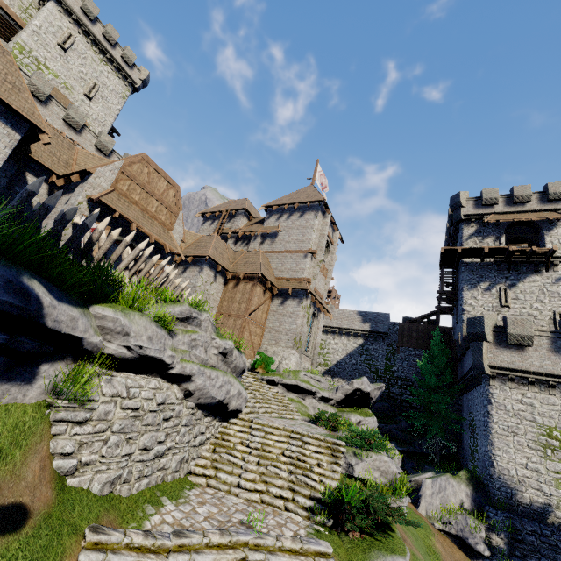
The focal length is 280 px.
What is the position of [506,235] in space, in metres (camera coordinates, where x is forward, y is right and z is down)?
(28.03, 22.56, -4.51)

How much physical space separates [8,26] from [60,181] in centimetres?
2860

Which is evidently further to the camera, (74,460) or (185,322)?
(185,322)

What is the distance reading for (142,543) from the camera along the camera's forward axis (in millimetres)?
5637

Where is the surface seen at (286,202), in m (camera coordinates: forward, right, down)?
(28.80, 0.58, -8.05)

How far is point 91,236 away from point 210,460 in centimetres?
871

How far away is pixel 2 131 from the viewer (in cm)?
1121

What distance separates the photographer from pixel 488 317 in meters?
19.9

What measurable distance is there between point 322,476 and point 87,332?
906cm

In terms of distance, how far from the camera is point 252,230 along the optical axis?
28625mm

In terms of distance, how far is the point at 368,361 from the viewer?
35031mm

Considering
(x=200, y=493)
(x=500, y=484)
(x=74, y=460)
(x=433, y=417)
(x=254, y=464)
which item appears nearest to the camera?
(x=74, y=460)

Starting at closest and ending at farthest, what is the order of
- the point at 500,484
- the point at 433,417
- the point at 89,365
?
the point at 89,365, the point at 500,484, the point at 433,417

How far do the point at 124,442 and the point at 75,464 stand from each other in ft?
3.77

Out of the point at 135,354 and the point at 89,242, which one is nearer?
the point at 135,354

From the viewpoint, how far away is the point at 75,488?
19.1ft

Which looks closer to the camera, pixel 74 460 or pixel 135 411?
pixel 74 460

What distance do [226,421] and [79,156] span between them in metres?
17.7

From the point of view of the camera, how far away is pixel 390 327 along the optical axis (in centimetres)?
3559

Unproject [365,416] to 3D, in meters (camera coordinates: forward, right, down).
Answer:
(22.89, 6.97, 11.12)

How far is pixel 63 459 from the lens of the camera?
5652 mm

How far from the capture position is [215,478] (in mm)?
9453

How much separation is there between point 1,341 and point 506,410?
80.0 feet
